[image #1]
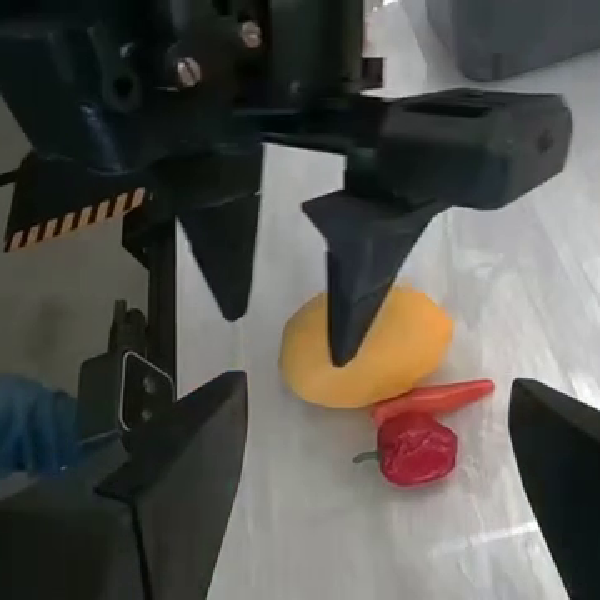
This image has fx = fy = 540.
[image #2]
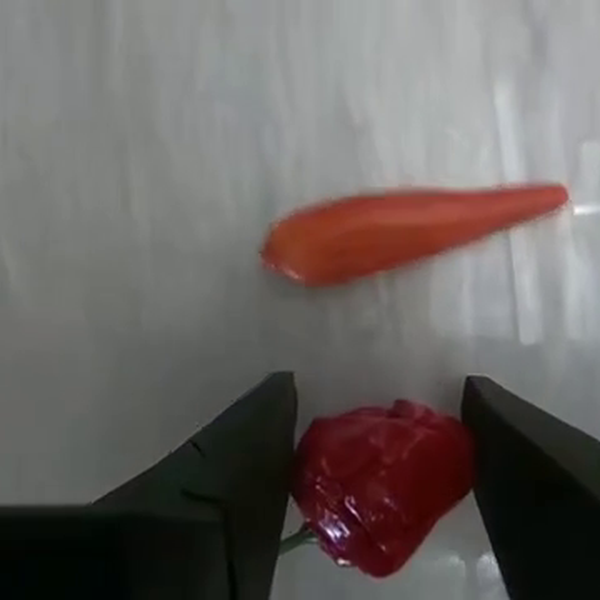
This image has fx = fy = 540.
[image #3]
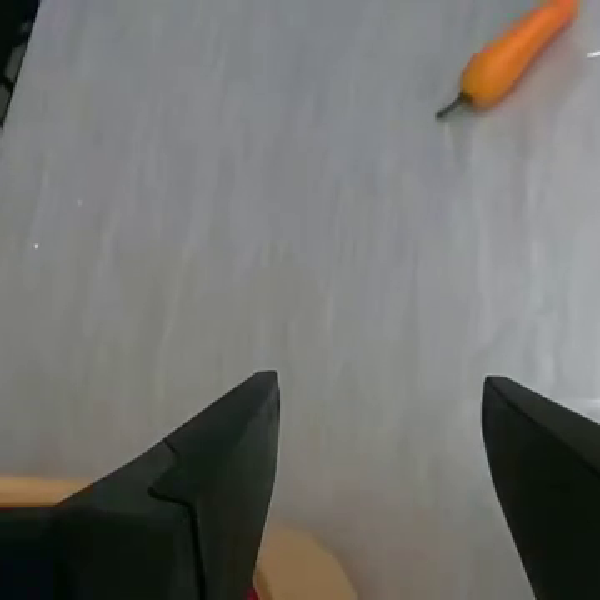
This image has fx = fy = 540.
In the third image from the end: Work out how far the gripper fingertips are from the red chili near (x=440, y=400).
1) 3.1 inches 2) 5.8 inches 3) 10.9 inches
2

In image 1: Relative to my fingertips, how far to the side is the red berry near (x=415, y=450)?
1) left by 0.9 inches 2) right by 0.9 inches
2

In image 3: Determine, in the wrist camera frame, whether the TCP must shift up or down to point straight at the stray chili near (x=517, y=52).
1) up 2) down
1

